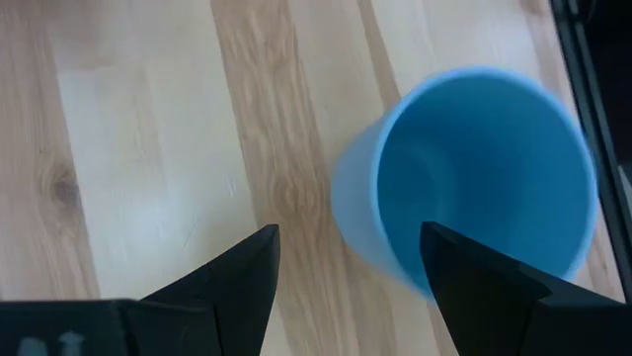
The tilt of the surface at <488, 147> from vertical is 1°.
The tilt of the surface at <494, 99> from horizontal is 87°.
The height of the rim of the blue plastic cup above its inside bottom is 0.088 m.
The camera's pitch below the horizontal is 80°.
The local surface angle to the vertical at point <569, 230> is 17°.
